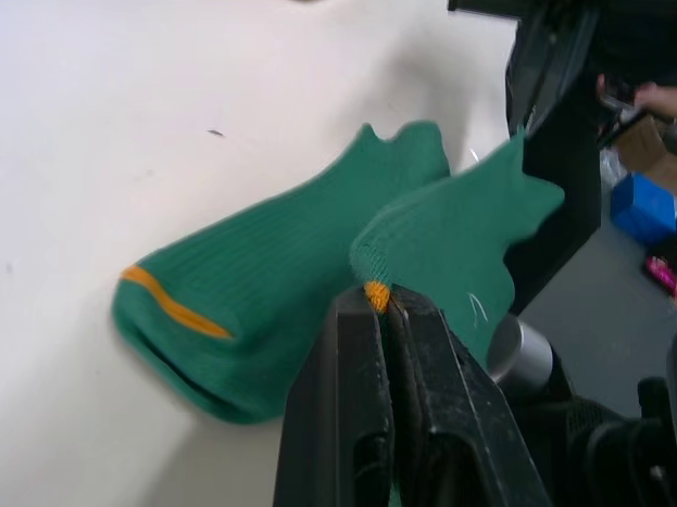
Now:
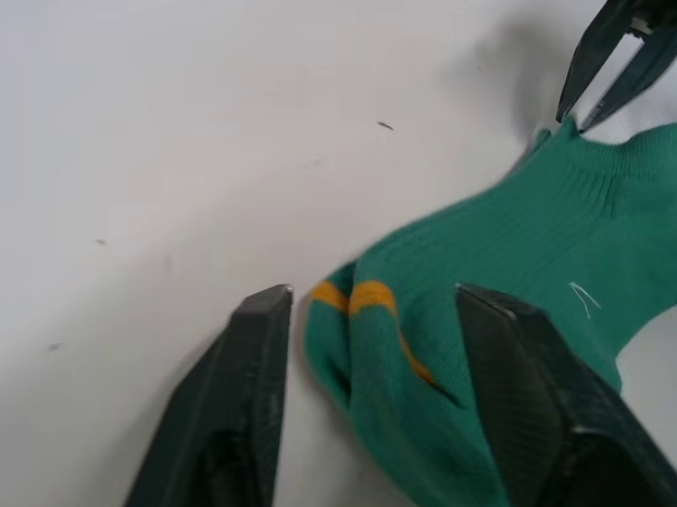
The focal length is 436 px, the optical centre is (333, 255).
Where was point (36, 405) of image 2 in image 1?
out of view
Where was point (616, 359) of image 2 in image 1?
hidden
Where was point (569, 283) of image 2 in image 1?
hidden
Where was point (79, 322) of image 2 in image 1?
out of view
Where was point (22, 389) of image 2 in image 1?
out of view
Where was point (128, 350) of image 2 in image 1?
out of view
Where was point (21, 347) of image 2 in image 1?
out of view
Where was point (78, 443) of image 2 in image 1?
out of view
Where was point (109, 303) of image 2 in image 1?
out of view
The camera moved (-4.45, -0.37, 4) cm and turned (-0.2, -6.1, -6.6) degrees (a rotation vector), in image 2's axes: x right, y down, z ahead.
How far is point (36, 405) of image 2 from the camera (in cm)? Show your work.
In image 1: out of view, so can't triangulate
Estimated depth ~ 8.2 cm
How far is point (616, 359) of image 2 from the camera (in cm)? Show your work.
In image 1: hidden, so can't triangulate
Estimated depth ~ 15.3 cm
